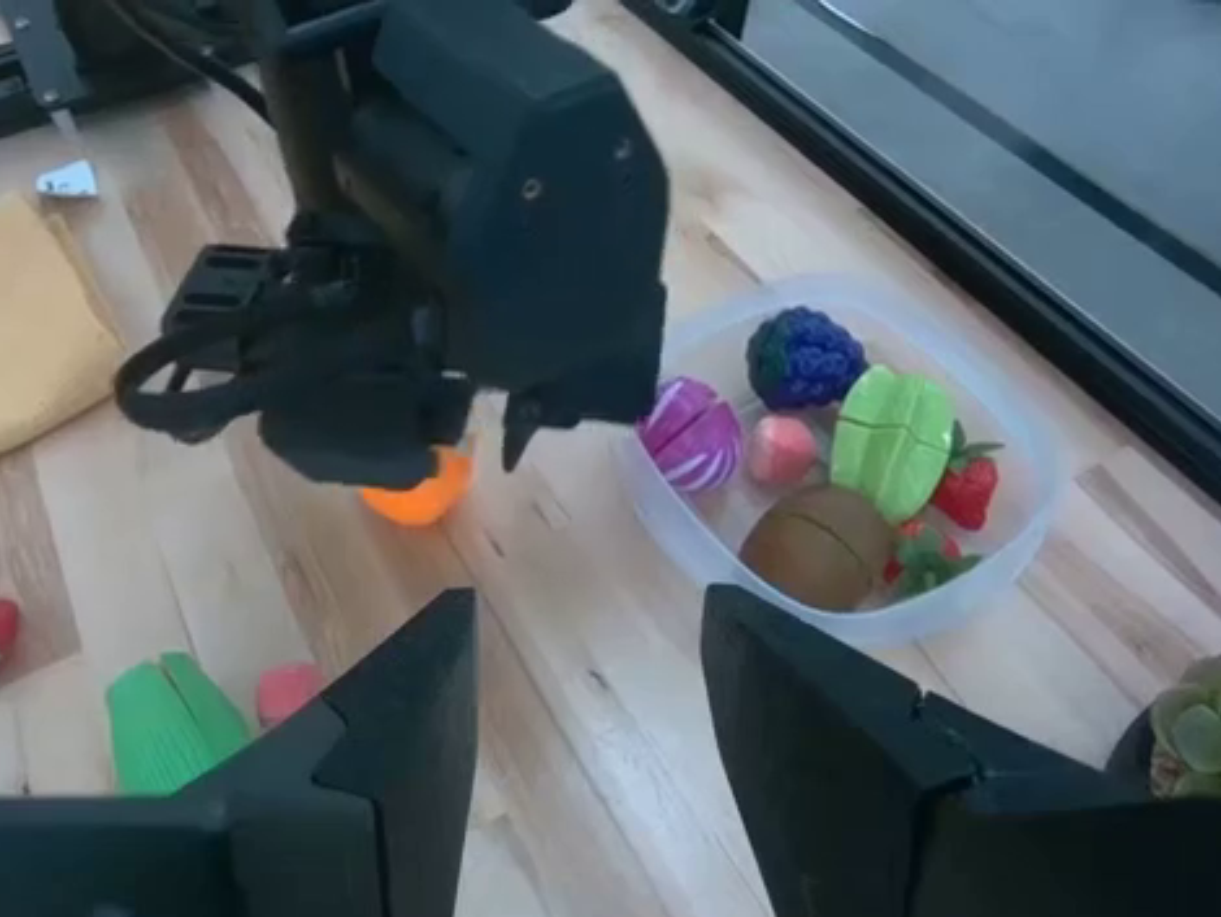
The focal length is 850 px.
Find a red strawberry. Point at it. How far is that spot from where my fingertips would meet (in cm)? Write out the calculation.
Where the fingertips would meet: pixel (595, 616), depth: about 10.9 cm
Red strawberry: pixel (962, 497), depth: about 37.3 cm
Ahead = object depth - fingertip depth = 37.3 - 10.9 = 26.4 cm
Right of the fingertips: about 18.9 cm
Down from the fingertips: about -0.8 cm
Distance = sqrt(ahead^2 + right^2 + down^2) = sqrt(26.4^2 + 18.9^2 + (-0.8)^2) = 32.5 cm
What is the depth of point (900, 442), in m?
0.36
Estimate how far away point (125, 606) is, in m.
0.38
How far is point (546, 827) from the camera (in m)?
0.32
